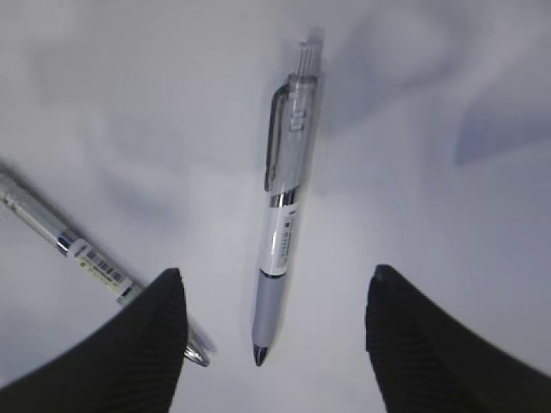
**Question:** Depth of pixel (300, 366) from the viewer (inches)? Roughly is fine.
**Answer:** 8 in

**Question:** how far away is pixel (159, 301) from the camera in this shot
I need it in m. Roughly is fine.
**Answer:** 0.10 m

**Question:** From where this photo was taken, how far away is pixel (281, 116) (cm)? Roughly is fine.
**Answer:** 16 cm

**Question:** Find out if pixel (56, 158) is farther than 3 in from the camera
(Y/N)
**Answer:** Y

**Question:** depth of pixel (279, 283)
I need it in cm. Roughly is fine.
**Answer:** 18 cm

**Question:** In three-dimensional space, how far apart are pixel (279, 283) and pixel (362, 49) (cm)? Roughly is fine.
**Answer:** 10 cm

